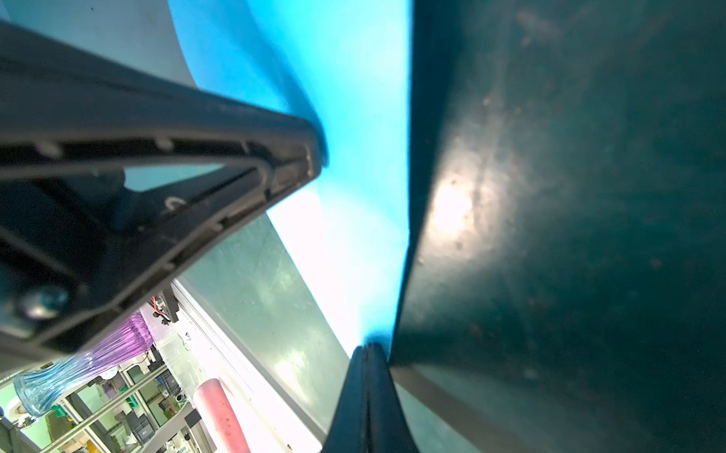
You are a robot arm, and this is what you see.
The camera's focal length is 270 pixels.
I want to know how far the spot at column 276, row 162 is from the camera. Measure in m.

Approximately 0.069 m.

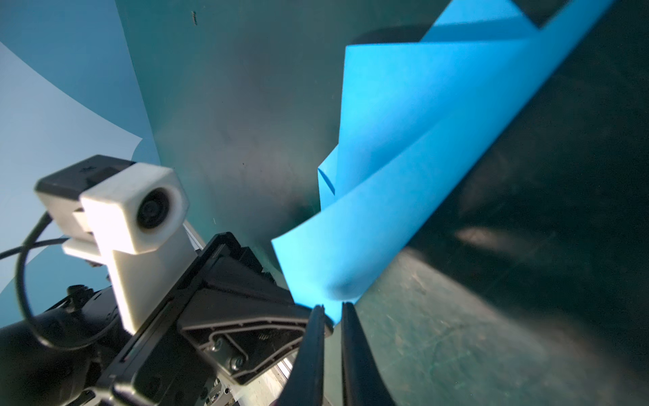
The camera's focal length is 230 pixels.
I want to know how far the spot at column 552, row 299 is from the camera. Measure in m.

Approximately 0.074 m.

